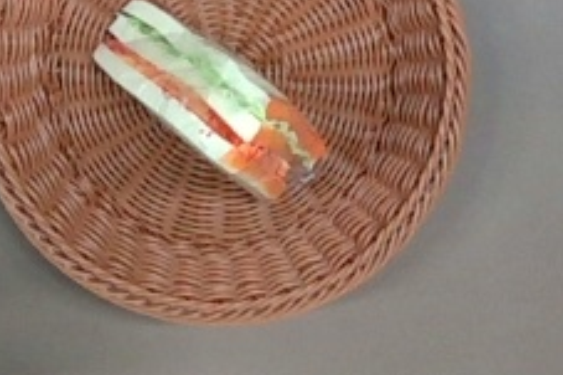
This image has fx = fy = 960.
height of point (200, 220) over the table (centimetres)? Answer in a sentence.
It's 1.6 centimeters up.
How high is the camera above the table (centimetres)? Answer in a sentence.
The camera is at 61.4 centimeters.
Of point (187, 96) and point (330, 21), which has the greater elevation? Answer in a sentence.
It's point (187, 96).
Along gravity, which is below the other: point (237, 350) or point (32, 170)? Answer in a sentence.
Point (237, 350) is lower.
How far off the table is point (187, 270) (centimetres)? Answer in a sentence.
Its height is 3.1 centimeters.
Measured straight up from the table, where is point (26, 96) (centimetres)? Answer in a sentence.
It's 2.8 centimeters up.
